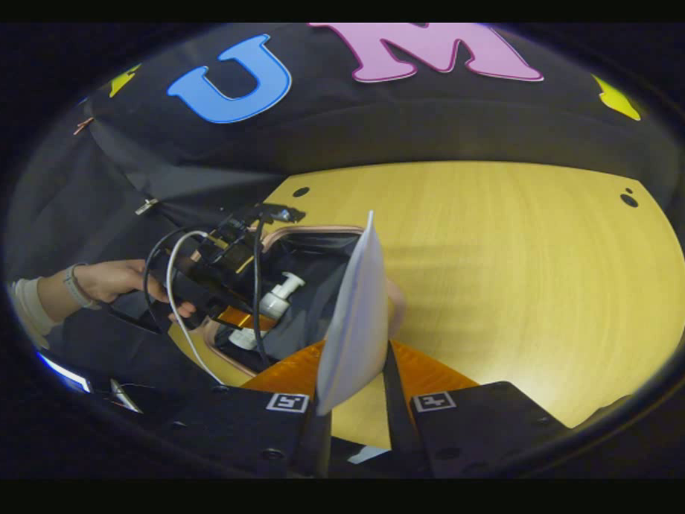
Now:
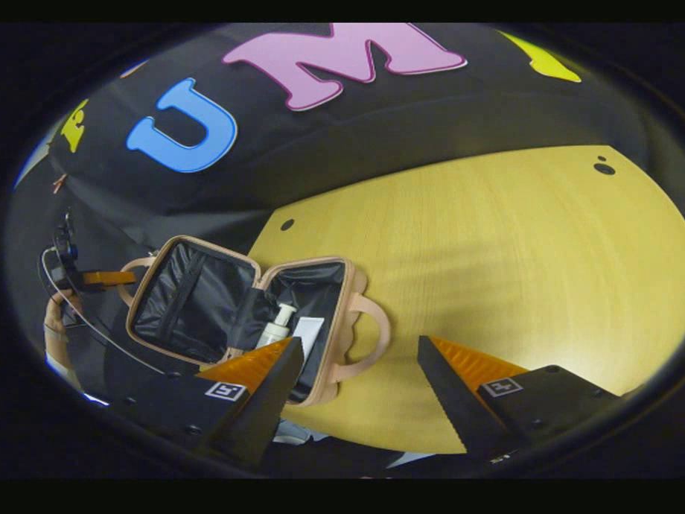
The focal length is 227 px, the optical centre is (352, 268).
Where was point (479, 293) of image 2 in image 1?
[501, 292]
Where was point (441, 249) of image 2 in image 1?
[467, 242]
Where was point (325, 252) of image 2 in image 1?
[342, 222]
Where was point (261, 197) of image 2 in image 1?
[281, 161]
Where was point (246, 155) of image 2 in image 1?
[286, 115]
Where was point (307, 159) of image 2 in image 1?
[343, 129]
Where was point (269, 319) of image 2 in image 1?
[267, 288]
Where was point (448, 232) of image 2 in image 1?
[476, 228]
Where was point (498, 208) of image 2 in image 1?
[525, 216]
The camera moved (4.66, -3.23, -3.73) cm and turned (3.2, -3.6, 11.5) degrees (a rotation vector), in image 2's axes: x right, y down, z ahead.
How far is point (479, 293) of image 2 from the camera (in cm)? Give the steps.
Match in image 1: (501, 292)
Lens distortion: too large to triangulate
Depth by eye ≈ 28.4 cm
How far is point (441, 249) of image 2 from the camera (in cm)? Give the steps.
Match in image 1: (467, 242)
Lens distortion: too large to triangulate
Depth by eye ≈ 36.0 cm
